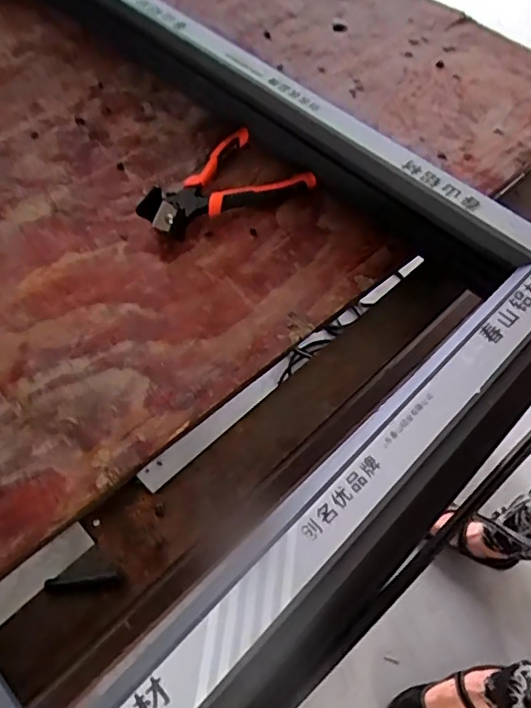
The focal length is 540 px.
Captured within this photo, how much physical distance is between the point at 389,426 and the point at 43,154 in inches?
17.69

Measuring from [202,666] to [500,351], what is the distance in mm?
255

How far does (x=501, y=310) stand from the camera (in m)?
0.368

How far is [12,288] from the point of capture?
1.510 feet

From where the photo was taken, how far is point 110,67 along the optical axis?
24.79 inches

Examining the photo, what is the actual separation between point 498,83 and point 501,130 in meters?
0.087

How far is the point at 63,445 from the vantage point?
0.390m

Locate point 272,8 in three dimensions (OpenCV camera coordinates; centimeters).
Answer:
(1.0, -46.5, 72.2)

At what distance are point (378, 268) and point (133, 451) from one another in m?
0.267

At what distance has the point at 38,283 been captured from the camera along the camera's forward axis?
466 millimetres

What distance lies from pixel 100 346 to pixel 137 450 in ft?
0.320

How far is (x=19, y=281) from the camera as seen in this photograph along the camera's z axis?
46.7 centimetres

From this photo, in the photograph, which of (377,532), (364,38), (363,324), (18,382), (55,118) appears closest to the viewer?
(377,532)

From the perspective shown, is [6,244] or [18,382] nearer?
[18,382]

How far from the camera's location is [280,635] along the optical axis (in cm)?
26.4

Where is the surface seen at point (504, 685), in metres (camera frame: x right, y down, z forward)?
(0.363, 0.503, 0.813)

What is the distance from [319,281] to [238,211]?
11.1 cm

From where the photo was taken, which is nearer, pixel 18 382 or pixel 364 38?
pixel 18 382

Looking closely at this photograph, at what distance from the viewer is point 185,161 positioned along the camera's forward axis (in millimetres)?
561

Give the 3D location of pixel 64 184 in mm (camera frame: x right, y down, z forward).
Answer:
(-198, -167, 529)

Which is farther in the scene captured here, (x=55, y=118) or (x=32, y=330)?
(x=55, y=118)

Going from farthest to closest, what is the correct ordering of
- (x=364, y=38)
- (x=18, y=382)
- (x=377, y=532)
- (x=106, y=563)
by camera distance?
1. (x=364, y=38)
2. (x=18, y=382)
3. (x=106, y=563)
4. (x=377, y=532)

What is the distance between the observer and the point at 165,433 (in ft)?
1.297
